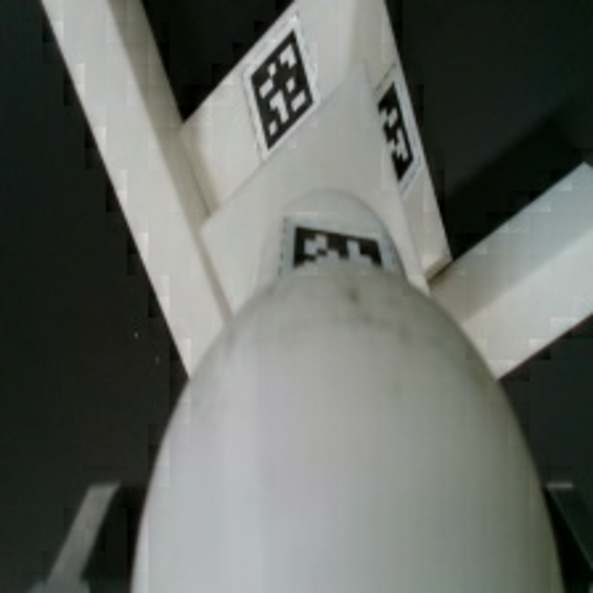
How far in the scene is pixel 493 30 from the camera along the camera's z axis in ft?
0.559

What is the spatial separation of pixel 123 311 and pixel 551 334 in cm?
18.6

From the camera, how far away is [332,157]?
0.119m

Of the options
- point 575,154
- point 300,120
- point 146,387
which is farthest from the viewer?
point 146,387

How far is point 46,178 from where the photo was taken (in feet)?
0.601

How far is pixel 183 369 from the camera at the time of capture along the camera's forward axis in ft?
0.673

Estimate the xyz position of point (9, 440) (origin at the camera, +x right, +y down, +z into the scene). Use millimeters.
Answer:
(-149, 43, 214)

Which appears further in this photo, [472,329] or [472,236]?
[472,236]

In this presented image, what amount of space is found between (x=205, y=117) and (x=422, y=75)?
90mm

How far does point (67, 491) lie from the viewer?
22.1 centimetres

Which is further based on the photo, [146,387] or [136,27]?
[146,387]

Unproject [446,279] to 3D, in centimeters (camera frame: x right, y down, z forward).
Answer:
(6.5, -0.3, 18.7)

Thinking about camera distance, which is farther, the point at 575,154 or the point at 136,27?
the point at 575,154

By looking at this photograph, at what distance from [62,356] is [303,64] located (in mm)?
141

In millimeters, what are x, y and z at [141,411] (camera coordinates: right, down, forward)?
(-80, 34, 210)

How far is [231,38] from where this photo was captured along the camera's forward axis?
170mm

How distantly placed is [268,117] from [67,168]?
9.2 centimetres

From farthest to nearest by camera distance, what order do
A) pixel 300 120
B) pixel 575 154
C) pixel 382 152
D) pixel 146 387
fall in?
1. pixel 146 387
2. pixel 575 154
3. pixel 300 120
4. pixel 382 152

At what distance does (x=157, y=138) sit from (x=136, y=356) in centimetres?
7.6

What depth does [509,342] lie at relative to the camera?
16.7 centimetres

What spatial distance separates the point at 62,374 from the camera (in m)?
0.205

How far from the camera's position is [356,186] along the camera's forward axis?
0.397 feet

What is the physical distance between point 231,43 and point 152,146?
0.141 feet
